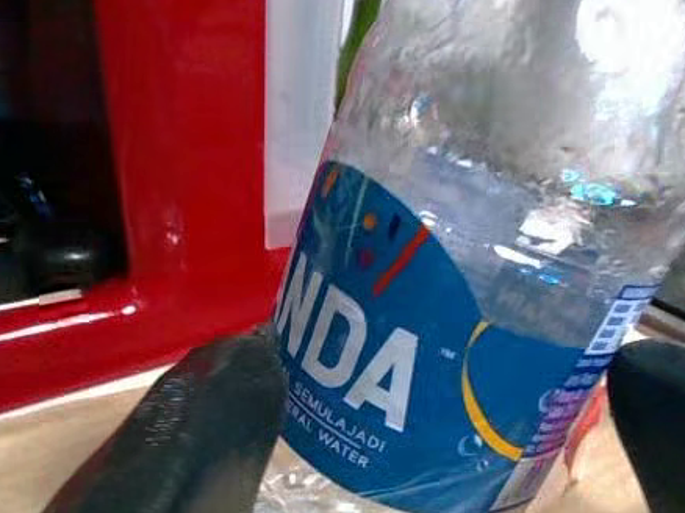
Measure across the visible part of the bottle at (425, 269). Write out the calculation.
True size ≈ 5.4 cm
Edges: (301, 223), (618, 341)
Size in pixels = √((618 − 301)² + (341 − 223)²) = 338 px
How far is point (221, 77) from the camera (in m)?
0.264
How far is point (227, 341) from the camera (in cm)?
9.6
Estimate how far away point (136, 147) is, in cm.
25.9
